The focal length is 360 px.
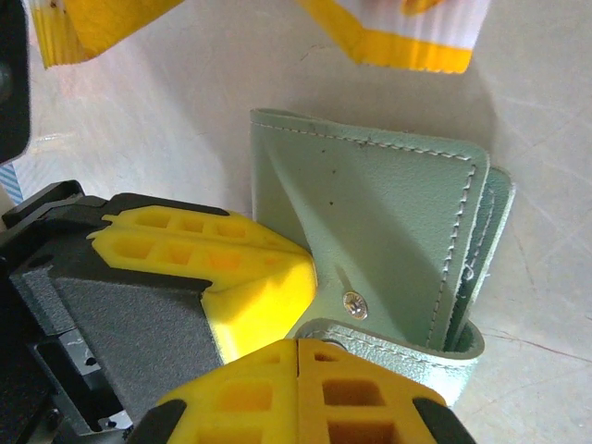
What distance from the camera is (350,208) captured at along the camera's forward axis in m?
0.098

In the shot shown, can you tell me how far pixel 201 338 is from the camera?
92 mm

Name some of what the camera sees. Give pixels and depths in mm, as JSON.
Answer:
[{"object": "card holder", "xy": [388, 213], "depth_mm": 91}]

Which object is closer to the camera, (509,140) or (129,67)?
(509,140)

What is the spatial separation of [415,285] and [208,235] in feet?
0.202

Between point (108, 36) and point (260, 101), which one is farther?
point (260, 101)

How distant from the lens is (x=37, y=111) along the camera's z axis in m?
0.316

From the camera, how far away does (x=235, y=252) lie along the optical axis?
0.106 meters

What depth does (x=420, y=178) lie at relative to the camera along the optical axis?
3.31 inches

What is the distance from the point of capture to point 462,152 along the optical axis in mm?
78

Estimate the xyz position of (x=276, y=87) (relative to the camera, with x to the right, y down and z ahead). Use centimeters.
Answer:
(-0.5, -4.6, 12.3)

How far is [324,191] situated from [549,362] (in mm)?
71

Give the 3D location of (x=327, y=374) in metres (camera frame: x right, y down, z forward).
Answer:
(0.007, 0.030, 0.072)

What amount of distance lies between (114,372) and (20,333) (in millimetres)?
25

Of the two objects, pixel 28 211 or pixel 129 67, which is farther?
pixel 129 67

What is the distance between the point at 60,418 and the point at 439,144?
133 mm

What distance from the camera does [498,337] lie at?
0.096 metres

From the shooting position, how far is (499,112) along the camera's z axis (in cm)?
8.0
